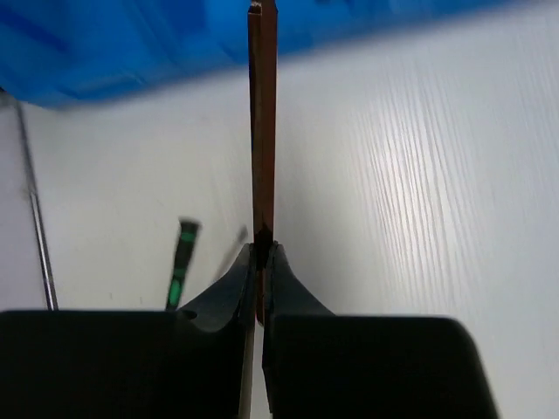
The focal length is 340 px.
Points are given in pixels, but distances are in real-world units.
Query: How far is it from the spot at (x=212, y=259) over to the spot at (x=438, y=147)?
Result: 218mm
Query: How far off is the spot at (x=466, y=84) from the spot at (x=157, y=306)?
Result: 337mm
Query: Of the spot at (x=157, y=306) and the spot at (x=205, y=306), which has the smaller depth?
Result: The spot at (x=205, y=306)
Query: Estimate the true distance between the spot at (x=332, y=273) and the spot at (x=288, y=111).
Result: 146mm
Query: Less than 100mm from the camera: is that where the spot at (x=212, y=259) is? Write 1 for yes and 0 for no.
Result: 0
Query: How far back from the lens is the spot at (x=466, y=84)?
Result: 268mm
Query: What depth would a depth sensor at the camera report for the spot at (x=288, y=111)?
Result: 300mm
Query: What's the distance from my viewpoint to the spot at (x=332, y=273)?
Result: 295mm
